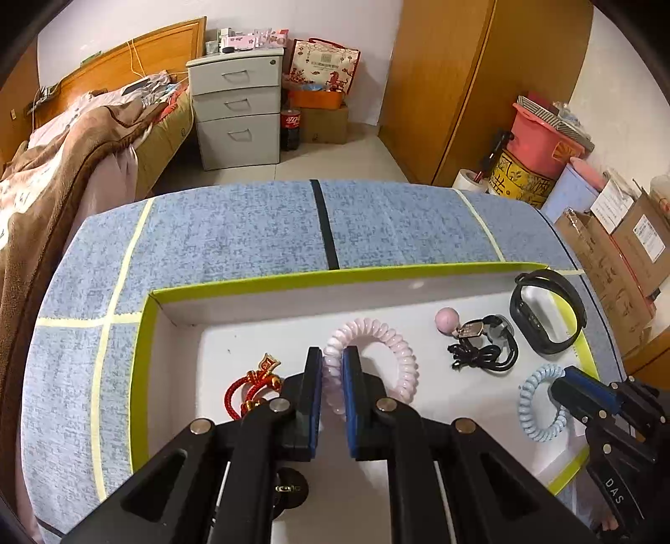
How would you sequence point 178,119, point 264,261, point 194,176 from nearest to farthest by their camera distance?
point 264,261 → point 178,119 → point 194,176

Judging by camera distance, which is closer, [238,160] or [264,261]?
[264,261]

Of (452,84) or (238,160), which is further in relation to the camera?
(238,160)

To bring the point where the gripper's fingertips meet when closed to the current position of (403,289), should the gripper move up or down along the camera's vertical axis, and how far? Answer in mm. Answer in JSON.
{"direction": "up", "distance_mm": 34}

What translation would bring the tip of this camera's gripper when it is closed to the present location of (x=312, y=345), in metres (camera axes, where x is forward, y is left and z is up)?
(0.004, 0.010, 0.004)

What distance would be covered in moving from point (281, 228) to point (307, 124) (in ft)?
4.28

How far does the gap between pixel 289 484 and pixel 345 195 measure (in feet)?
0.68

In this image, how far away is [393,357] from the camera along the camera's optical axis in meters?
0.14

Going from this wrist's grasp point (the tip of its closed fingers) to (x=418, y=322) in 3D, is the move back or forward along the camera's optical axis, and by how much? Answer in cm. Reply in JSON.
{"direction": "forward", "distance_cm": 1.9}

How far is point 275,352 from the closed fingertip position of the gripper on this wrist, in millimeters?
29

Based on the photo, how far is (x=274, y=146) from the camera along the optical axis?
1.06 metres

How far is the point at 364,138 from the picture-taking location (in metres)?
1.43

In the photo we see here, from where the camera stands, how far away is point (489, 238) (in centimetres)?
20.7

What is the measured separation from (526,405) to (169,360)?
215 mm

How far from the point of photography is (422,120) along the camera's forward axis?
2.964 feet

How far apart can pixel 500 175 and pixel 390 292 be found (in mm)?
1002

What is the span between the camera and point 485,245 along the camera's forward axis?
7.83 inches

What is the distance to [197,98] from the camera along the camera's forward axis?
744mm

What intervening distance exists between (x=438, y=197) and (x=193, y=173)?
1.23 m

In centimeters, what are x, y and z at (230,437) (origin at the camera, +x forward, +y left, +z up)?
(6.8, 3.2, -4.7)

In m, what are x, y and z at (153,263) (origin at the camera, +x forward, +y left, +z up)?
(0.152, 0.126, 0.018)

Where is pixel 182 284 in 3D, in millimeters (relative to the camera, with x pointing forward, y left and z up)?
(146, 96, 3)

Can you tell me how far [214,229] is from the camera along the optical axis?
17.4cm

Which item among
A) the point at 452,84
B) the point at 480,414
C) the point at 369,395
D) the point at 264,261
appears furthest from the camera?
the point at 452,84

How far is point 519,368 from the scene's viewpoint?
13.7cm

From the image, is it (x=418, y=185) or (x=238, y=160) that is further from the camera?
(x=238, y=160)

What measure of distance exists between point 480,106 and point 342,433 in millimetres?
1017
